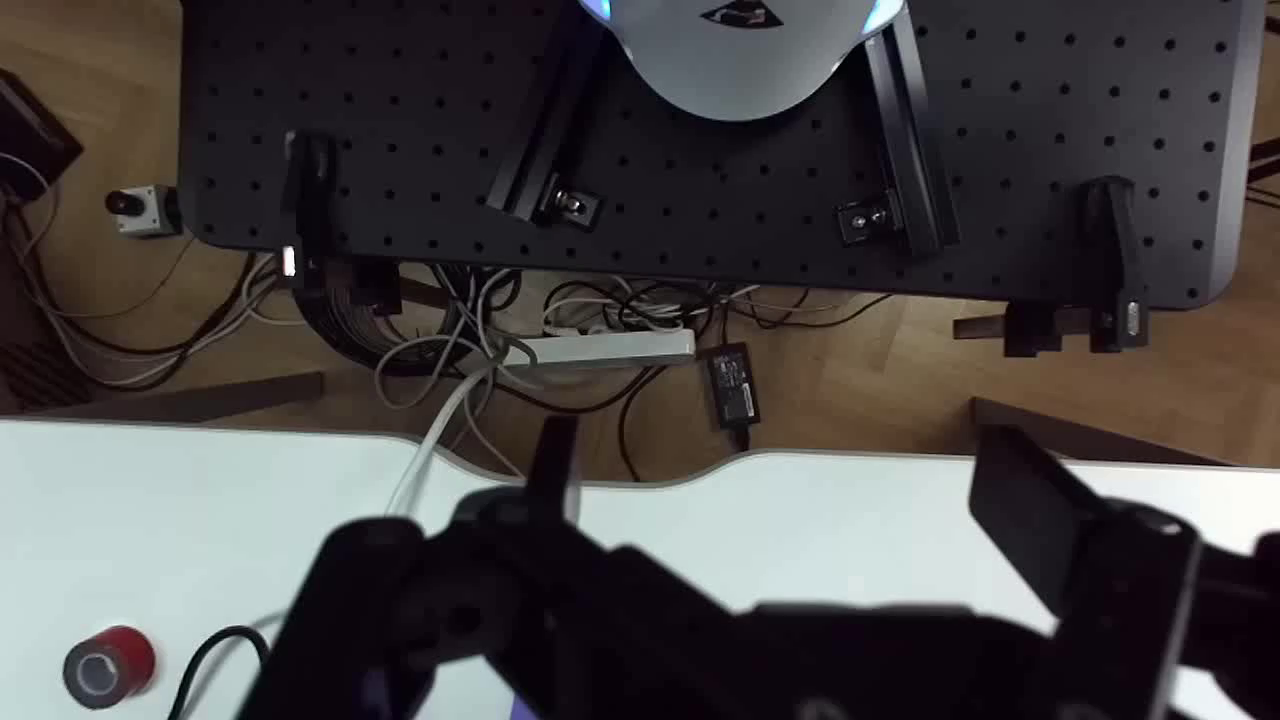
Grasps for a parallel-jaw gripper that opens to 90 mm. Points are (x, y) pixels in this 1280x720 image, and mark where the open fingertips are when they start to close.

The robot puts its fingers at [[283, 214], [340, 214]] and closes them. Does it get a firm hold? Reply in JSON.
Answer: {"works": true}

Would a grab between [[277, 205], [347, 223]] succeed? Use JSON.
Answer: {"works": true}

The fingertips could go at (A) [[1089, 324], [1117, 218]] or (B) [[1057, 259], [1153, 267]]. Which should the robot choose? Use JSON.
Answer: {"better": "B", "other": "too_narrow"}

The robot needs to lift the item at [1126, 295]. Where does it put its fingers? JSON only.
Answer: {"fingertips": [[1057, 268], [1153, 274]]}

